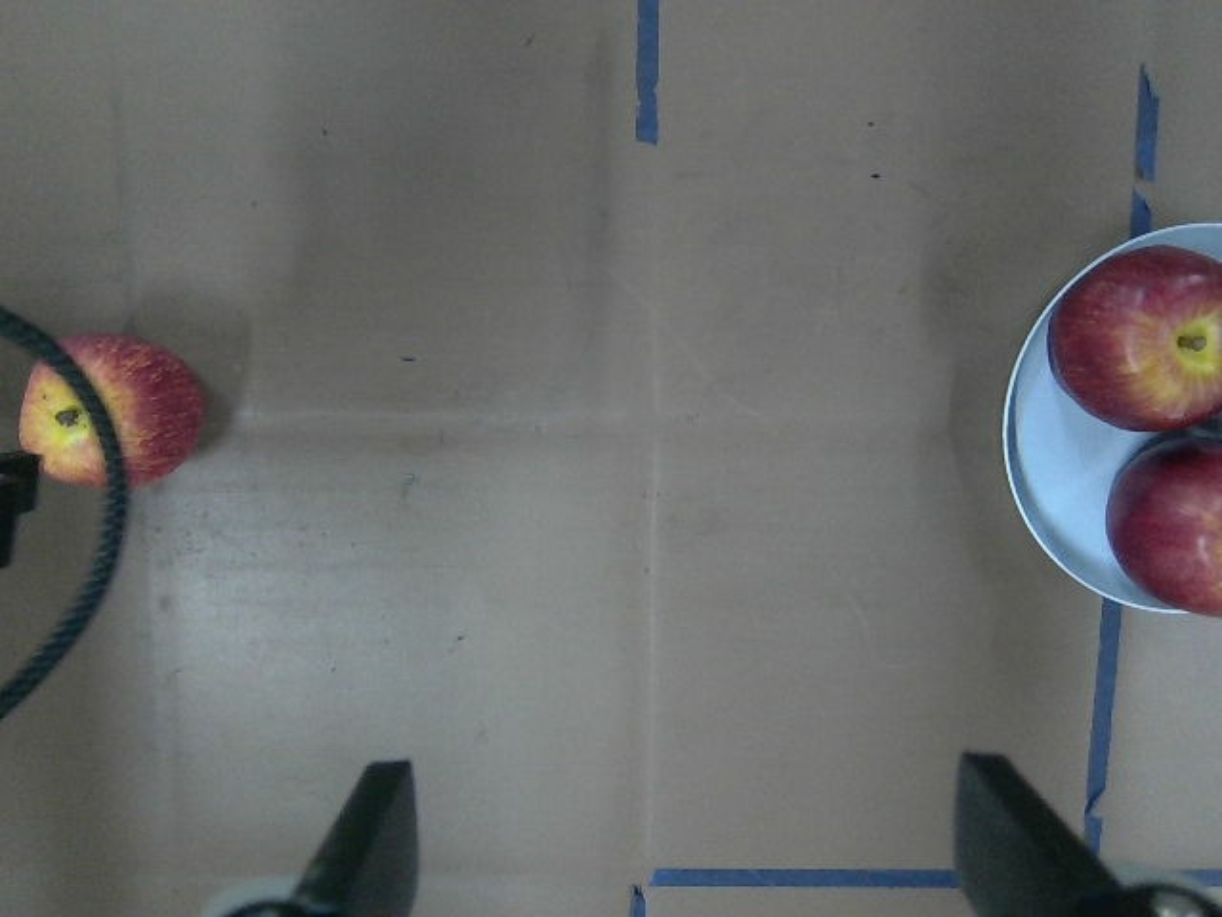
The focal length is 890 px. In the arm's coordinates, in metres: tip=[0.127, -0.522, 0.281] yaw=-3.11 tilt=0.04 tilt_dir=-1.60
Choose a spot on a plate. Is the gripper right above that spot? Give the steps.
Plate: pixel (1062, 453)
Going straight down, the gripper lands at: (643, 544)
Offset right in the image ≈ 0.201 m
Offset up in the image ≈ 0.040 m
Image right, in the arm's axes = (cos(yaw), sin(yaw)) = (cos(-3.11), sin(-3.11)) = (-1.000, -0.032)
Image up, in the arm's axes = (-sin(yaw), cos(yaw)) = (0.032, -1.000)
Move = offset right × image right + offset up × image up = 0.201 × (-1.000, -0.032) + 0.040 × (0.032, -1.000) = (-0.200, -0.046) m
Goal = tip + move = (0.127, -0.522) + (-0.200, -0.046) = (-0.073, -0.568) m
Distance to move = √((-0.200)² + (-0.046)²) = 0.205 m
Lined up (within 0.02 m)? 0.205 ≥ 0.02, so no
